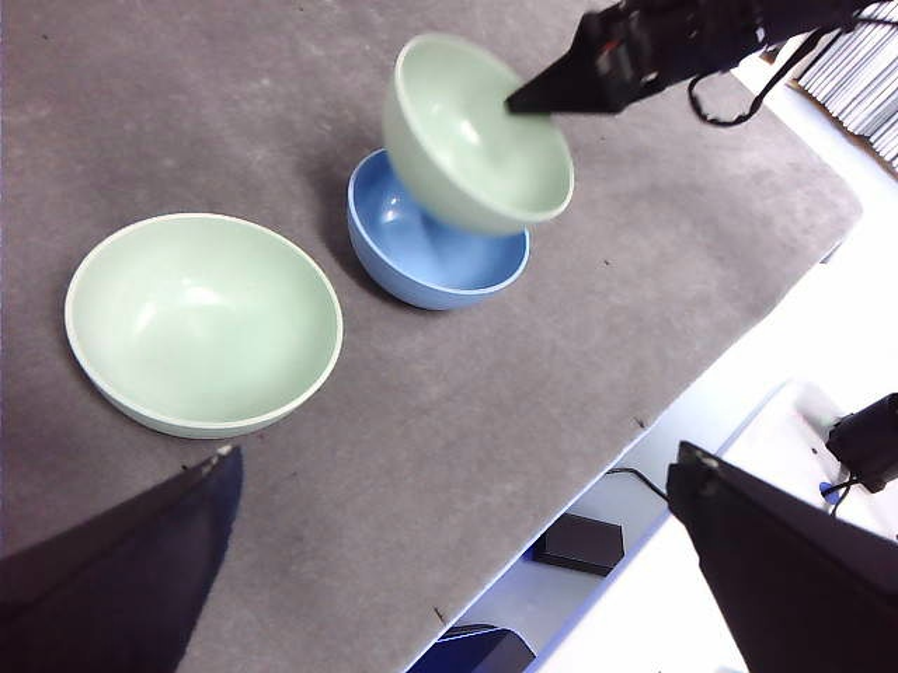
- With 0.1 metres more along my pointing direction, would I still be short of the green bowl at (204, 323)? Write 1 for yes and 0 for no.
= 1
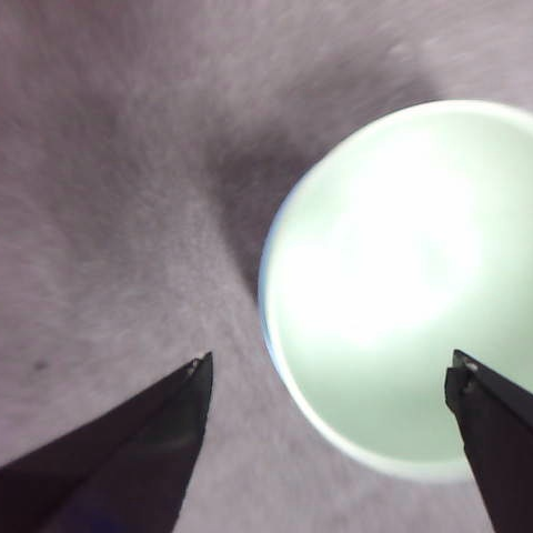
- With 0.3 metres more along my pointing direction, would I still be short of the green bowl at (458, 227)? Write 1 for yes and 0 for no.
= 0
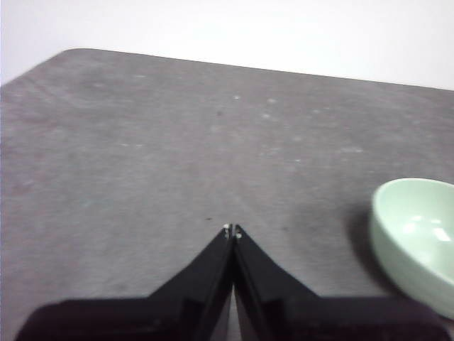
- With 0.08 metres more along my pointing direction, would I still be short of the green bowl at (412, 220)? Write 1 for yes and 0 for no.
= 1
